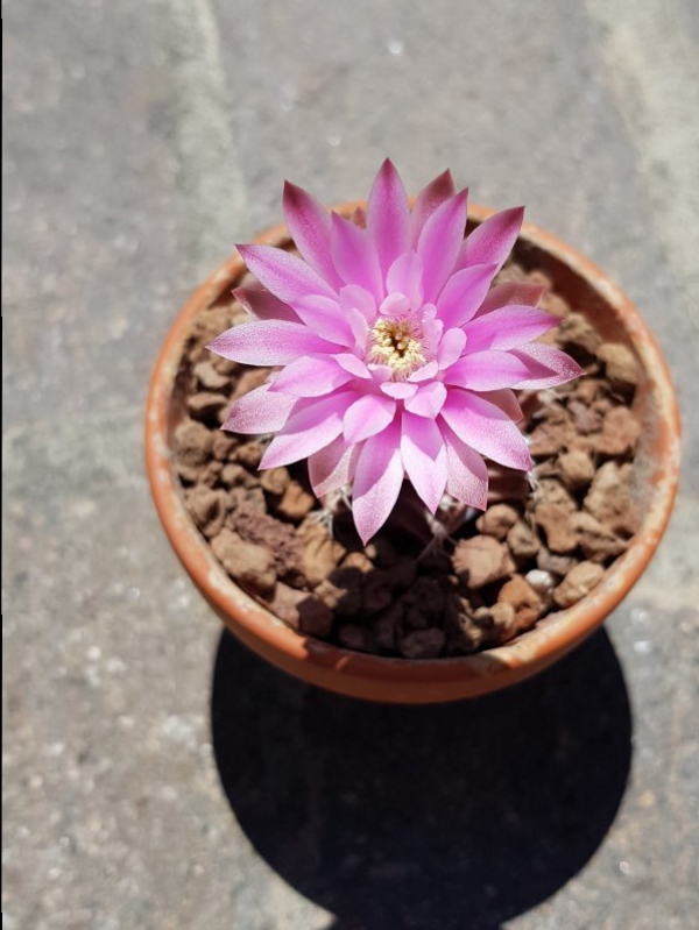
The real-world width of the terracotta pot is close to 0.098 meters.
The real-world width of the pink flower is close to 0.059 meters.
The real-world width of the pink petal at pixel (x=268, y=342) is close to 0.008 meters.
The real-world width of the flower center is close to 0.010 meters.
